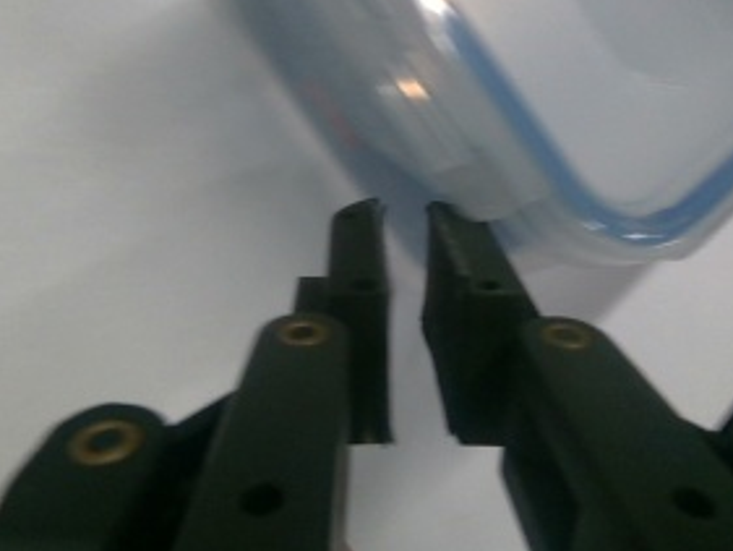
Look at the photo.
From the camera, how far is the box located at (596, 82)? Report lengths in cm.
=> 18.2
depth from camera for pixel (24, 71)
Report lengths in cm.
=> 12.9
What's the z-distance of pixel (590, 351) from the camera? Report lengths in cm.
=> 7.2
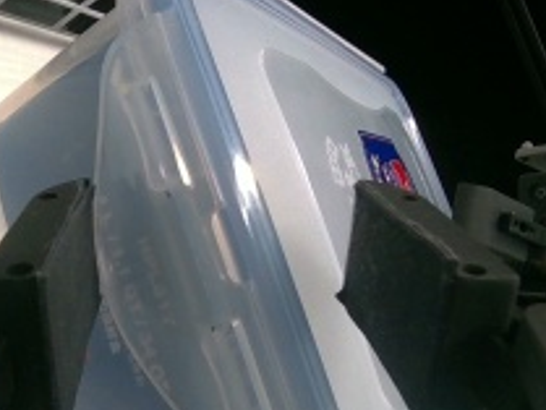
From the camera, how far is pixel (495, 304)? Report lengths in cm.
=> 8.3
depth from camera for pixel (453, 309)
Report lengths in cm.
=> 8.3
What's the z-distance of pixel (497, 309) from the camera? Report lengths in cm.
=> 8.3
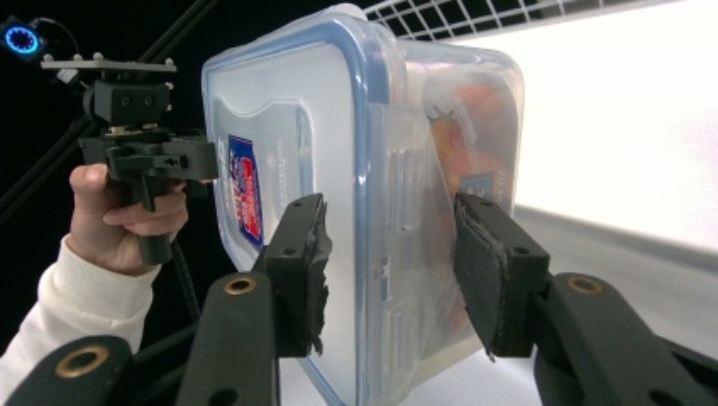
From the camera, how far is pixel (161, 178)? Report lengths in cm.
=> 29.5
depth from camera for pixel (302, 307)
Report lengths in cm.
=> 7.4
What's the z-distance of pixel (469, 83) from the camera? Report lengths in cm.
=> 10.8
